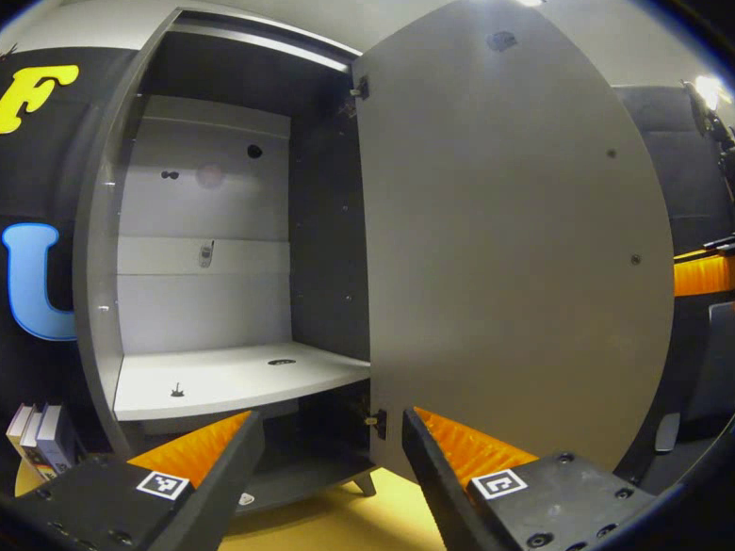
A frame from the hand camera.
The depth of the cabinet door @ column 502, row 249 is 11 inches.
Between the surface at column 239, row 323 and the surface at column 99, row 280, the one more in the foreground is the surface at column 99, row 280.
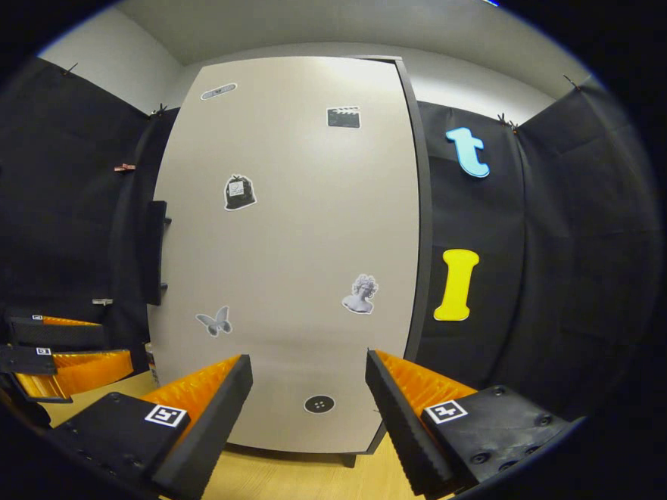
The depth of the surface at column 441, row 305 is 32 inches.
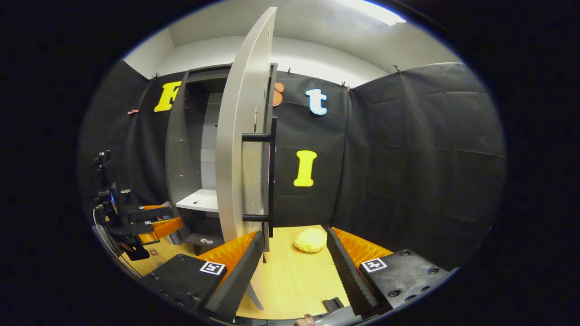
The depth of the surface at column 340, row 223 is 43 inches.
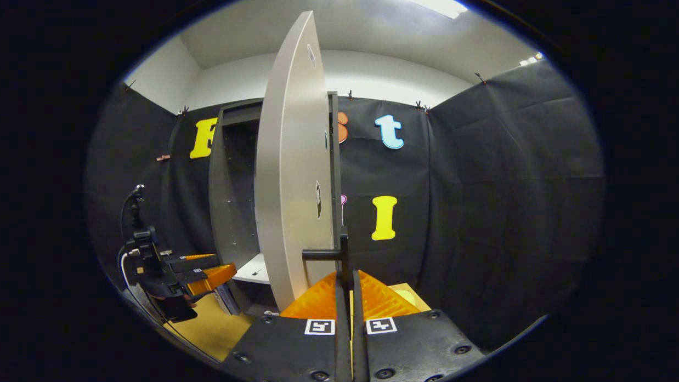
The depth of the surface at column 447, row 303 is 29 inches.
